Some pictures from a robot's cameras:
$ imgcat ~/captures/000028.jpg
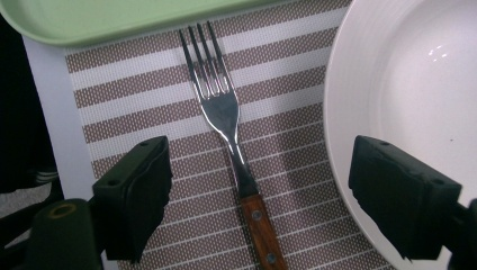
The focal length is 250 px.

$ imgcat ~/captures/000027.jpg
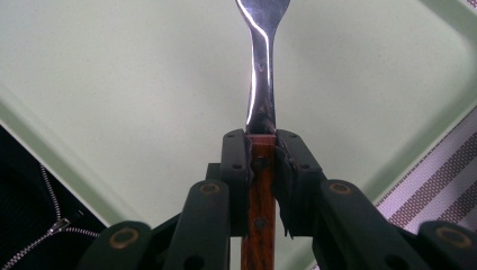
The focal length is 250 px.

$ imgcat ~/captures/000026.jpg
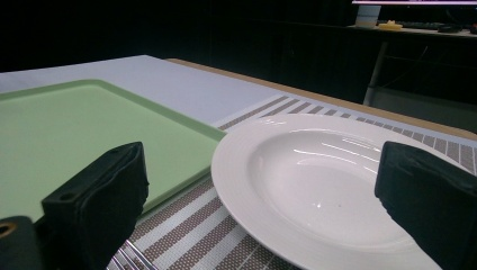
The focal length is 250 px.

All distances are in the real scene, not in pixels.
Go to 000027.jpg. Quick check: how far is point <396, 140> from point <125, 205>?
Approx. 20.4 centimeters.
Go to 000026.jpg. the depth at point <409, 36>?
Approx. 93.9 centimeters.
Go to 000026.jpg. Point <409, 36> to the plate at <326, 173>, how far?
Approx. 100.0 centimeters.
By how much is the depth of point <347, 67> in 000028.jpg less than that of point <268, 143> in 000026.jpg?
12.4 centimeters.
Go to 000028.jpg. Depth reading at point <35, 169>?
Approx. 26.3 centimeters.
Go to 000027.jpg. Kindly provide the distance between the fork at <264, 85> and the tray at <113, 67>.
Approx. 14.4 centimeters.
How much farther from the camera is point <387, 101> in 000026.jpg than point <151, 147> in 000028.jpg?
146.9 centimeters.
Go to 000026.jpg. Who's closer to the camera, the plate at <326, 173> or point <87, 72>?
The plate at <326, 173>.
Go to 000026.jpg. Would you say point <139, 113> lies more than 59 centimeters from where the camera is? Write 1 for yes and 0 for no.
0
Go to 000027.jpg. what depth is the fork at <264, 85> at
Approx. 9.3 centimeters.
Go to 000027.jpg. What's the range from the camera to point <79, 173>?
Approx. 18.8 centimeters.
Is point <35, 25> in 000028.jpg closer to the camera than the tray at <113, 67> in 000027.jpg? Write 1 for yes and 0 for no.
1
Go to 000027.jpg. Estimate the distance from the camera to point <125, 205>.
Approx. 18.8 centimeters.
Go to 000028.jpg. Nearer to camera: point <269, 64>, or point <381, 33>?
Point <381, 33>.
